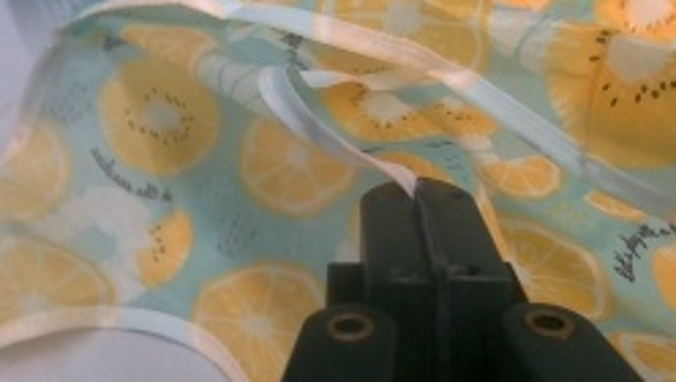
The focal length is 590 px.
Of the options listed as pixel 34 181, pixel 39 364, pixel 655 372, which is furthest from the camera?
pixel 34 181

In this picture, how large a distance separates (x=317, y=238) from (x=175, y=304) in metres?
0.054

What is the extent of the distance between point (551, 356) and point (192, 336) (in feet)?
0.513

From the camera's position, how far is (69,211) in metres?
0.232

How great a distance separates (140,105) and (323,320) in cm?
18.5

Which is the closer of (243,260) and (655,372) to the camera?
(655,372)

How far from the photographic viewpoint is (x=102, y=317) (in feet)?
0.687

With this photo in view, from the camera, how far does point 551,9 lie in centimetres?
24.7

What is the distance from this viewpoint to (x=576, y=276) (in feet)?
0.636

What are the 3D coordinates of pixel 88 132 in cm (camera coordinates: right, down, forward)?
(-9.9, -2.3, 24.0)

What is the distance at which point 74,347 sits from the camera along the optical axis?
207mm

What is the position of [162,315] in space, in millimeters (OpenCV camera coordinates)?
(-60, 43, 206)

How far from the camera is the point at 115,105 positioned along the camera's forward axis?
23.7cm

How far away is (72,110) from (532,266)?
0.187m

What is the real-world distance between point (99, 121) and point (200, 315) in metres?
0.092

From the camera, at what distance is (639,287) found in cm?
18.9

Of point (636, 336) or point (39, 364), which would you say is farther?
point (39, 364)

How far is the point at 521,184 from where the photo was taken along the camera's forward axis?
20.5 centimetres

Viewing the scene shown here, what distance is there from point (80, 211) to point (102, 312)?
44mm

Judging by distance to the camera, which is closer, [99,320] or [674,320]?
[674,320]

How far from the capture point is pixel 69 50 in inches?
9.21

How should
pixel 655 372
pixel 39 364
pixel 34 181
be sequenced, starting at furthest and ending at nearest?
pixel 34 181 → pixel 39 364 → pixel 655 372

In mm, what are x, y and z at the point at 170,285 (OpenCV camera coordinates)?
(-59, 33, 212)
